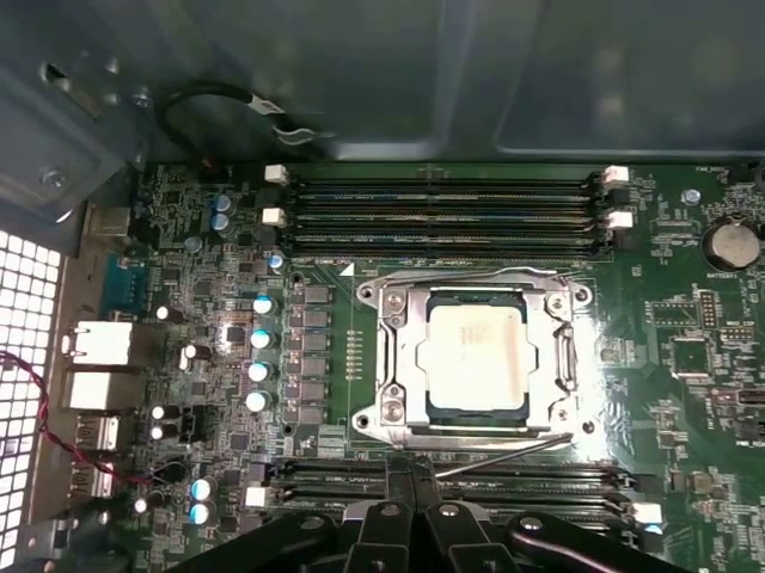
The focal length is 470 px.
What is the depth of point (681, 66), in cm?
15.5
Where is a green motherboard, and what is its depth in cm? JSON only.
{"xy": [667, 334], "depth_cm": 20.2}
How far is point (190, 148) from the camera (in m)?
0.203
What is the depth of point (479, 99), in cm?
17.7
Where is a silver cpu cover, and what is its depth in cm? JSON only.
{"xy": [476, 345], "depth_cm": 19.7}
